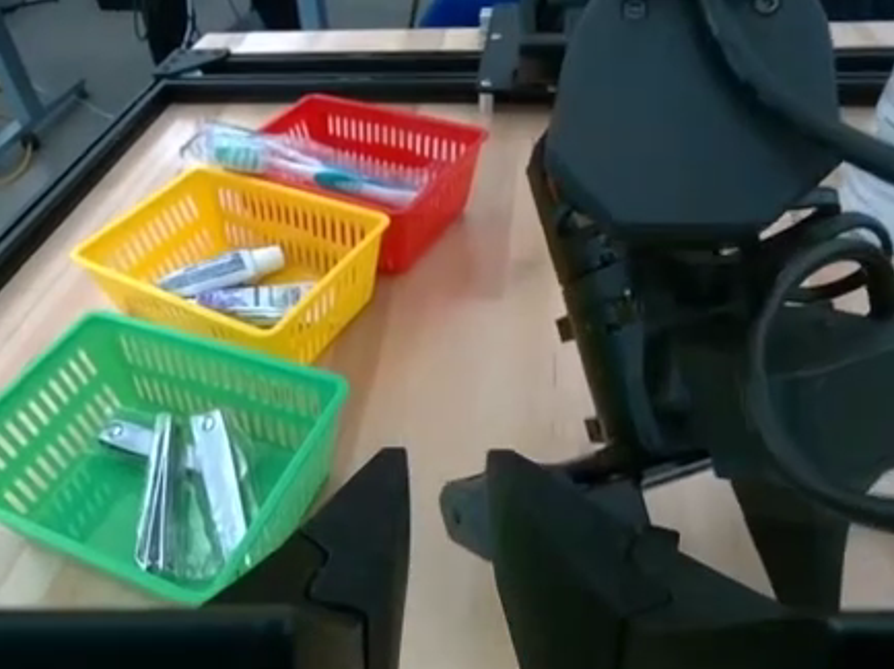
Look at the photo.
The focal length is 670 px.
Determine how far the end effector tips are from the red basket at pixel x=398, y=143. 41.4 cm.
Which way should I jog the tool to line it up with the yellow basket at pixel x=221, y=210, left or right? Left.
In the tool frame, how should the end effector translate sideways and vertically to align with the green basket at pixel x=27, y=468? It's 18.2 cm to the left and 9.7 cm down in the gripper's frame.
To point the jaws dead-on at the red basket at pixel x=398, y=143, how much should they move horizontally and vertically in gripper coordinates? The sideways and vertical offset from the gripper's axis to the red basket at pixel x=398, y=143 is 0.5 cm to the left and 4.4 cm up.
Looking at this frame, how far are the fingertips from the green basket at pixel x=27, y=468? I'd put it at 27.6 cm.
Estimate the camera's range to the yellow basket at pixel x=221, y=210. Around 44.5 cm.
